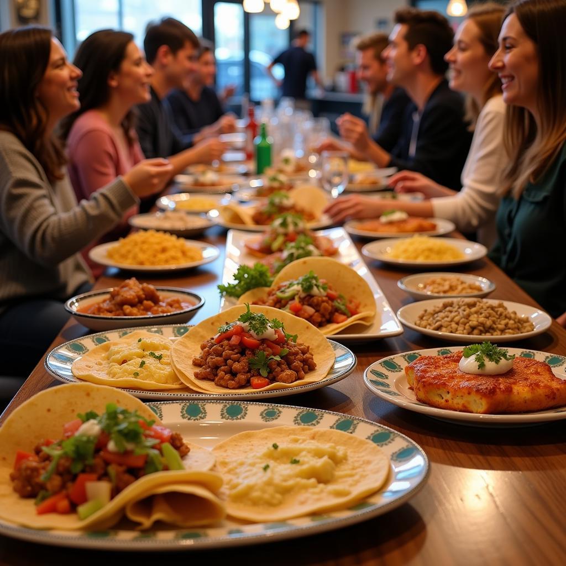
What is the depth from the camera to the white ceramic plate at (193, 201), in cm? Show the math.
Edges: (157, 202), (226, 204)
Actual size across the line of sight ≈ 35.2 cm
Size in pixels = √((226 - 157)² + (204 - 202)²) = 69 px
Focal length ≈ 750 px
Depth = focal length × actual size / size in pixels = 750 × 35.2 / 69 = 382.6 cm
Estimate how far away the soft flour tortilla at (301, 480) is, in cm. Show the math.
Edges: (221, 487), (390, 460)
Actual size across the line of sight ≈ 25.3 cm
Size in pixels = √((390 - 221)² + (487 - 460)²) = 171 px
Depth = focal length × actual size / size in pixels = 750 × 25.3 / 171 = 111.0 cm
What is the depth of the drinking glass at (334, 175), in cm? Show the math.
Edges: (334, 151), (334, 198)
Actual size across the line of sight ≈ 21.3 cm
Size in pixels = 198 - 151 = 47 px
Depth = focal length × actual size / size in pixels = 750 × 21.3 / 47 = 339.9 cm
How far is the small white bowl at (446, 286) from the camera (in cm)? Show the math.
Edges: (399, 287), (493, 283)
Actual size across the line of sight ≈ 28.4 cm
Size in pixels = √((493 - 399)² + (287 - 283)²) = 94 px
Depth = focal length × actual size / size in pixels = 750 × 28.4 / 94 = 226.6 cm
